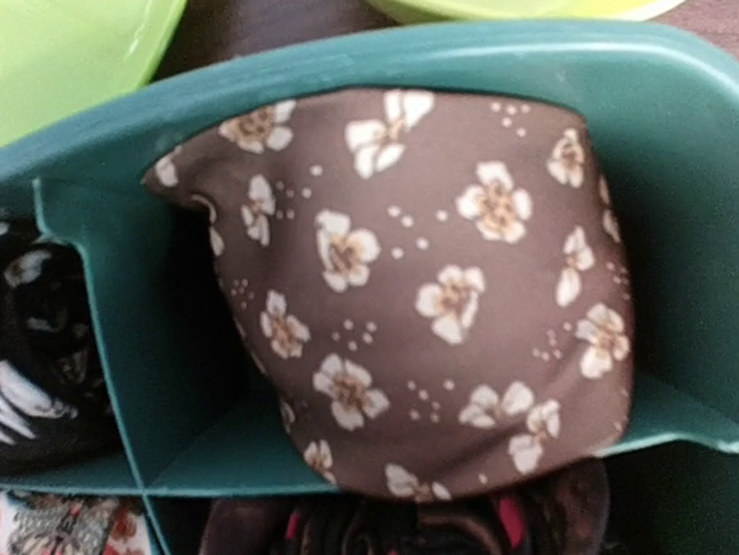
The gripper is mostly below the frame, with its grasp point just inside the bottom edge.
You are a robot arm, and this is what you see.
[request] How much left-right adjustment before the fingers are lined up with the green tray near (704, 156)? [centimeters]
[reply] Right by 4.7 cm
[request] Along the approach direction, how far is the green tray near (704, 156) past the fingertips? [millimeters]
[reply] 10 mm
